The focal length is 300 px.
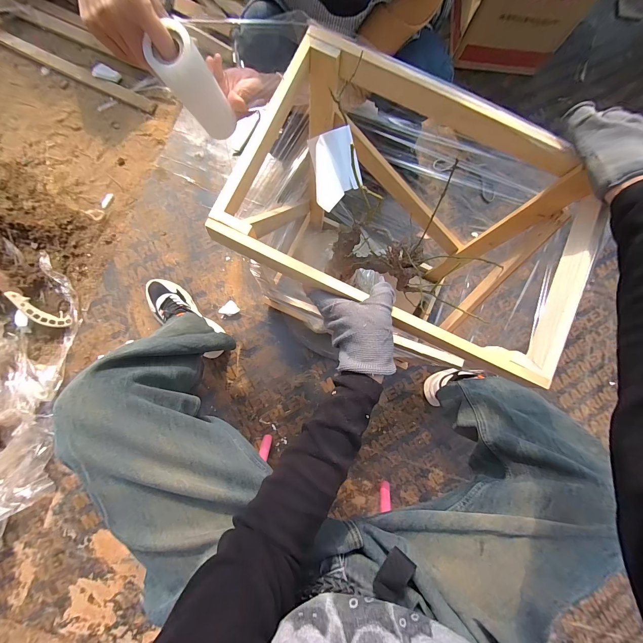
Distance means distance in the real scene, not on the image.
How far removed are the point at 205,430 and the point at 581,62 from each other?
5.525 ft

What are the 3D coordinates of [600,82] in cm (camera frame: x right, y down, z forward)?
(101.7, -87.3, 107.9)

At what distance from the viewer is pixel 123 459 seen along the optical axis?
330 mm

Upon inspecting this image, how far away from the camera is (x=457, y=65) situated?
993 millimetres

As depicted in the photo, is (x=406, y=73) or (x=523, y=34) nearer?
(x=406, y=73)

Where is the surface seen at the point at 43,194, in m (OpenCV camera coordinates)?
(-0.834, -0.381, 0.888)

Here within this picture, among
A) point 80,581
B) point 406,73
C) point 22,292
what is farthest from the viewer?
point 22,292

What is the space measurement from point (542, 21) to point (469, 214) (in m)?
0.591

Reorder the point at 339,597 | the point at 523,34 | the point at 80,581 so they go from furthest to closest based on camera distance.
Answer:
the point at 523,34, the point at 80,581, the point at 339,597

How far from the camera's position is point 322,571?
37.1cm

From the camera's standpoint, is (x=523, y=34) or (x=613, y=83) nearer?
(x=523, y=34)

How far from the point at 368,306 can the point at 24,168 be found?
1.223 meters

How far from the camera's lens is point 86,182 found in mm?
901

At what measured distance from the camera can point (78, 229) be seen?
867mm

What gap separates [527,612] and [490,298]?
67.5 centimetres

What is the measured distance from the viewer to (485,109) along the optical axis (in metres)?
0.391

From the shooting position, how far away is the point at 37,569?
69.5 cm

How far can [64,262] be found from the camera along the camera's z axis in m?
0.838

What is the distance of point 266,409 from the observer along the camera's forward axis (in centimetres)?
79.4

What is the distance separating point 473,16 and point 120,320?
1.336 metres

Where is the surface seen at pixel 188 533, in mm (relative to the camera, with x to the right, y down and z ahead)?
(-160, 256, 356)

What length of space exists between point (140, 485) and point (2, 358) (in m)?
0.737

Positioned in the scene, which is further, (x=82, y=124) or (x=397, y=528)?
(x=82, y=124)
